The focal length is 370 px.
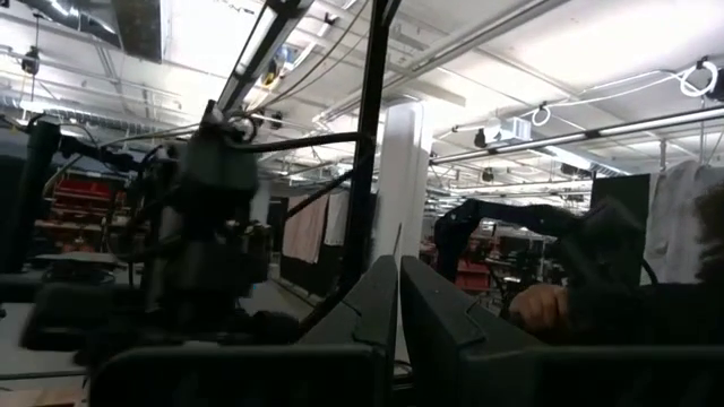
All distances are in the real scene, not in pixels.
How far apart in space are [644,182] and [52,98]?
6.405m

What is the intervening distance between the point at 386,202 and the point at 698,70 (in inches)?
131.63

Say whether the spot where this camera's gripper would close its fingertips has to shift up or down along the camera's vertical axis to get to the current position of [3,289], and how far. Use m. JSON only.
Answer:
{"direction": "down", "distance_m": 0.183}

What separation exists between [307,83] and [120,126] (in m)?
3.039

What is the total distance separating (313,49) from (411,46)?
958mm

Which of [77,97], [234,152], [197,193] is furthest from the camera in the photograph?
[77,97]

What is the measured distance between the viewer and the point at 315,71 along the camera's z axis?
157.37 inches

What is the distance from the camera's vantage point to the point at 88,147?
3.389 ft

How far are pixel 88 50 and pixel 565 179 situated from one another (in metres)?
6.309

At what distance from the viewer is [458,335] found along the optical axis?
6.2cm

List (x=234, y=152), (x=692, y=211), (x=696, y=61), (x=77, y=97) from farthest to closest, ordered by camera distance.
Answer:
(x=77, y=97) → (x=696, y=61) → (x=692, y=211) → (x=234, y=152)

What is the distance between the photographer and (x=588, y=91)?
3.962 m

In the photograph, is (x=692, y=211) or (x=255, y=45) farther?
(x=255, y=45)

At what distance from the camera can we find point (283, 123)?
5.204 m

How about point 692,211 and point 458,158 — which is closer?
point 692,211

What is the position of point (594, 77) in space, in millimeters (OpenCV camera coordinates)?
(2352, -1332, 3726)

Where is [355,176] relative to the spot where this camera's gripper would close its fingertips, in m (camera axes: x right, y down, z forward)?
(-0.030, -0.082, 0.651)

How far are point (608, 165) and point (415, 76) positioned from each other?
330.6 cm

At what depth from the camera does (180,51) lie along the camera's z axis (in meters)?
3.856

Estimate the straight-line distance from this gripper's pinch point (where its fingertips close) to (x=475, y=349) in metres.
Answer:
0.054

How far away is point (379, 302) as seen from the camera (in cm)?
7.4

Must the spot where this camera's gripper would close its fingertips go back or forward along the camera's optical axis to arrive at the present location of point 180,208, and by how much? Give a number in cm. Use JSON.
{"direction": "forward", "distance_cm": 17.3}

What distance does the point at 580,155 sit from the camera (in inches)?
205.28

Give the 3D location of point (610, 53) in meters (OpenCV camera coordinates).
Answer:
(2.242, -1.406, 3.319)

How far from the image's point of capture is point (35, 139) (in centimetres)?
94.1

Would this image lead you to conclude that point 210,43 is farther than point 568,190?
No

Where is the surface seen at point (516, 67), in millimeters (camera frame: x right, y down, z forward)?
(1533, -1421, 3699)
